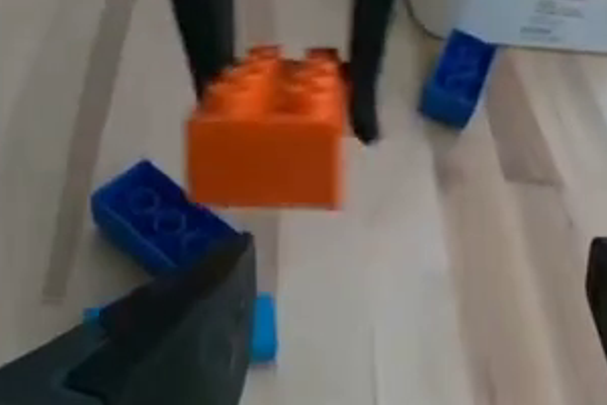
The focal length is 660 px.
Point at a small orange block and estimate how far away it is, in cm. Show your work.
Pixel: (266, 124)
Edge pixels: (189, 125), (345, 128)
Span in the image = sqrt((345 - 189)^2 + (128 - 125)^2) = 156 px
Actual span ≈ 3.2 cm
Distance = focal length * actual span / span in the image = 660 * 3.2 / 156 = 13.5 cm
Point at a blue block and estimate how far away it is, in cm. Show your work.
Pixel: (454, 86)
Edge pixels: (435, 70), (482, 89)
Span in the image = sqrt((482 - 435)^2 + (89 - 70)^2) = 51 px
Actual span ≈ 3.0 cm
Distance = focal length * actual span / span in the image = 660 * 3.0 / 51 = 38.8 cm
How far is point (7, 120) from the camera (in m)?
0.322
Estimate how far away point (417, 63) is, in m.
0.430
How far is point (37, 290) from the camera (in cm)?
27.2
